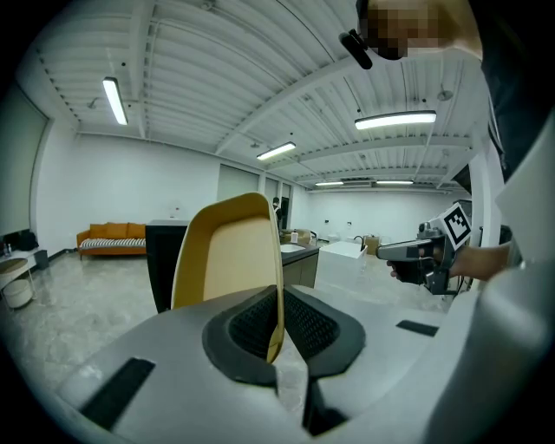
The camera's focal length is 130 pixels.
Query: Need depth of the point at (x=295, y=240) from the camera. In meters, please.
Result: about 1.792 m
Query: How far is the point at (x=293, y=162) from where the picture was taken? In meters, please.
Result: about 3.674 m
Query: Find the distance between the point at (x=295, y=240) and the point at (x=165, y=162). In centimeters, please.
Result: about 350.1 cm
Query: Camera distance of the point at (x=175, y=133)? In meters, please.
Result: about 2.283 m
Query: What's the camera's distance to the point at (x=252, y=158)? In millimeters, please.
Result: about 3917 mm
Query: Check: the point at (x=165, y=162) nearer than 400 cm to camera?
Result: yep
